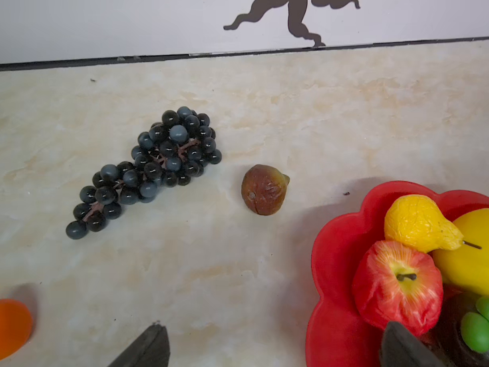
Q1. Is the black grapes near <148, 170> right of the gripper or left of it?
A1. left

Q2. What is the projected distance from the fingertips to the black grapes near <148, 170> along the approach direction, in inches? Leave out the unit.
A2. 8

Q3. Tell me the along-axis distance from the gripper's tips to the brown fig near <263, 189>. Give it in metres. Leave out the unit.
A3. 0.18

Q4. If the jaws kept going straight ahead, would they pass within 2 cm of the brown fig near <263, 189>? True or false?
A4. false

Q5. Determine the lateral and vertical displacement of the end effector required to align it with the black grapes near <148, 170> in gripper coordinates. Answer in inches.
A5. left by 5; down by 1

